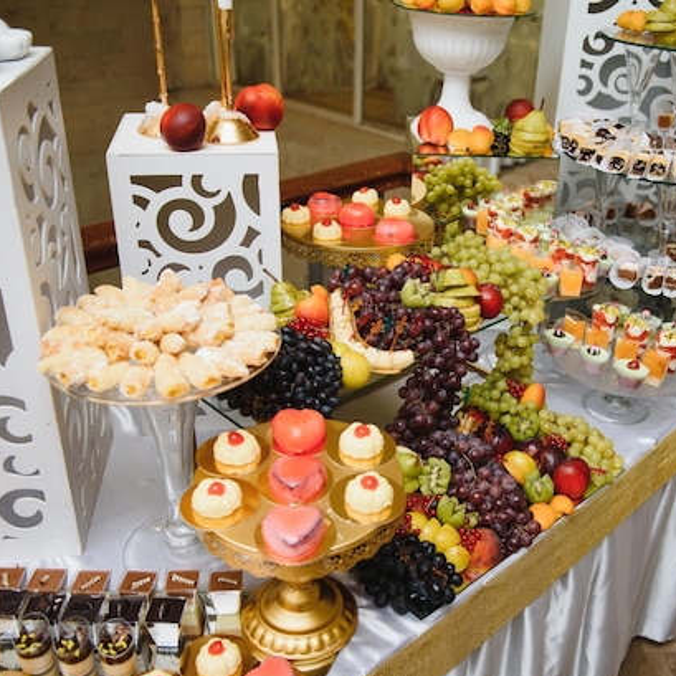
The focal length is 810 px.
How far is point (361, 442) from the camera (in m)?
1.036
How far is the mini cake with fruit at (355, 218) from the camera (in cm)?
161.3
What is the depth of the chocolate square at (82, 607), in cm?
102.5
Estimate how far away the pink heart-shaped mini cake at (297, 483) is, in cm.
97.5
